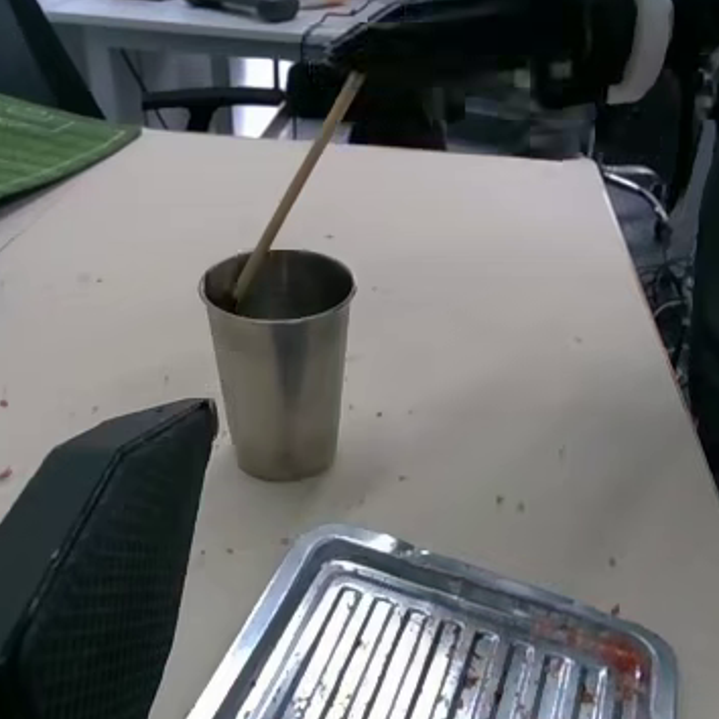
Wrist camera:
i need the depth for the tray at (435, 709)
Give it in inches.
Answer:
about 9.6 in
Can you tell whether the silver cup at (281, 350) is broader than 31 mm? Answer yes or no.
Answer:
yes
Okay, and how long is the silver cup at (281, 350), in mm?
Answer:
about 96 mm
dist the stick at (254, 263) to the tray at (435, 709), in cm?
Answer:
about 18.5 cm
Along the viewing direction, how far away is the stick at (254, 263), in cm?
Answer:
about 32.7 cm
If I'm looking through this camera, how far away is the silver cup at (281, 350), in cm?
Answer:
about 30.2 cm
